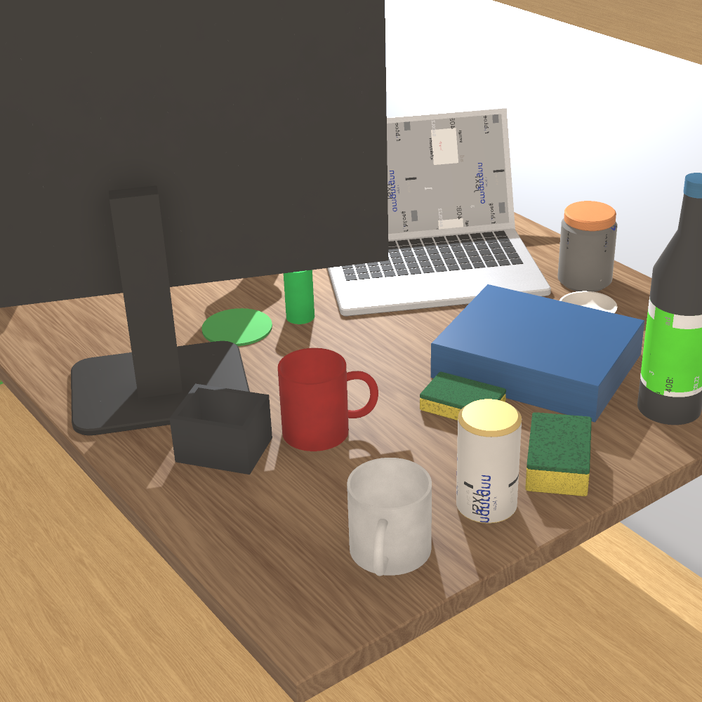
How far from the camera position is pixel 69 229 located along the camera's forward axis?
1401 millimetres

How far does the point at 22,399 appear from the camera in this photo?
1.565 metres

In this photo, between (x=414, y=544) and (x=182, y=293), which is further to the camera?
(x=182, y=293)

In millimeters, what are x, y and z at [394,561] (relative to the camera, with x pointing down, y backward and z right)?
(213, -1223, 44)

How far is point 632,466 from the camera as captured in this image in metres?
1.375

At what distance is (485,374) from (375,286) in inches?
11.54

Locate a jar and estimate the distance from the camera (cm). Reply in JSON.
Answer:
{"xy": [587, 246], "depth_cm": 167.8}

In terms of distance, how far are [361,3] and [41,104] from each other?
36.9 centimetres

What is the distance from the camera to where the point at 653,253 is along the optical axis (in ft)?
6.556

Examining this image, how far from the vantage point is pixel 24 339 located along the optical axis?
5.434 feet

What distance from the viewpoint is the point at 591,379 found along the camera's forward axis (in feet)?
4.710

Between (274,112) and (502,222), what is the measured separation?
0.596 meters

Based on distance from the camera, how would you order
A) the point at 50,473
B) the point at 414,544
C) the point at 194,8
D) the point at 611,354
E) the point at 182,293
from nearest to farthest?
the point at 414,544 → the point at 194,8 → the point at 611,354 → the point at 182,293 → the point at 50,473

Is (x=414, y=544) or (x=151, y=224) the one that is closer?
(x=414, y=544)

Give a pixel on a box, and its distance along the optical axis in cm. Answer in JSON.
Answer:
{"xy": [540, 349], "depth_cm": 149.5}

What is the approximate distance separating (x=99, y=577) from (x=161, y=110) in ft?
3.704

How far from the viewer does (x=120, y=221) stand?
138.0 centimetres

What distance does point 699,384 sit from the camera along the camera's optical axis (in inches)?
55.90

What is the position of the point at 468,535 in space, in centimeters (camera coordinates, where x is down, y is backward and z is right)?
(19.6, -128.1, 12.4)
